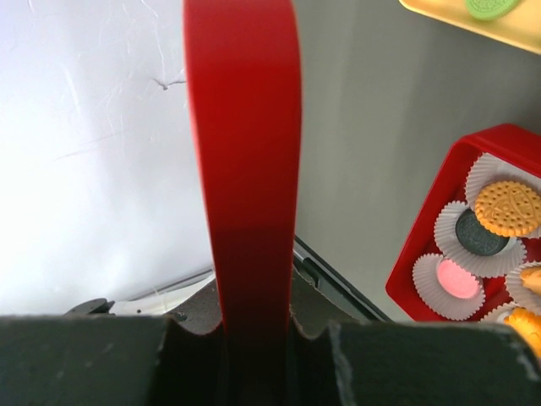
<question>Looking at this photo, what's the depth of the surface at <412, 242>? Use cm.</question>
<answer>33.5cm</answer>
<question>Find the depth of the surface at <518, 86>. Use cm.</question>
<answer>26.5cm</answer>
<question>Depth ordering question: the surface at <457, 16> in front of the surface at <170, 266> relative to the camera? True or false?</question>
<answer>True</answer>
